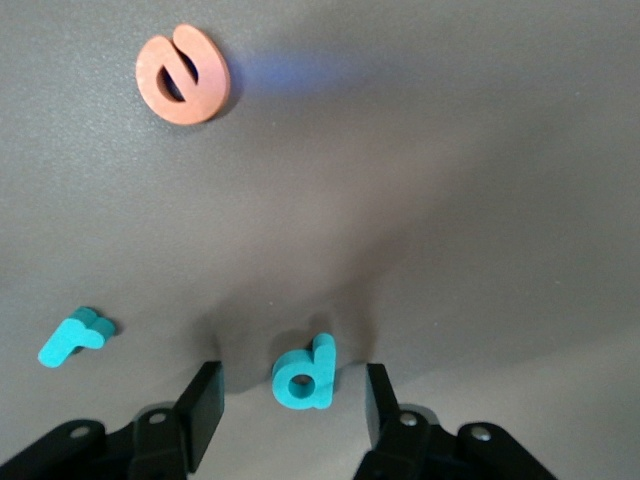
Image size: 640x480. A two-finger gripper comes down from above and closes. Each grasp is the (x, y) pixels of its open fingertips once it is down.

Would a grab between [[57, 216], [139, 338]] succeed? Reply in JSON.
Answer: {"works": false, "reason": "slips"}

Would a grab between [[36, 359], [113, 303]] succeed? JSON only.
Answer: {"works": true}

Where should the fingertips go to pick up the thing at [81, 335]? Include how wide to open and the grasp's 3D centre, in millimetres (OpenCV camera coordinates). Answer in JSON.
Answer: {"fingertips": [[41, 294], [106, 367]], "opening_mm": 37, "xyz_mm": [-94, 34, 145]}

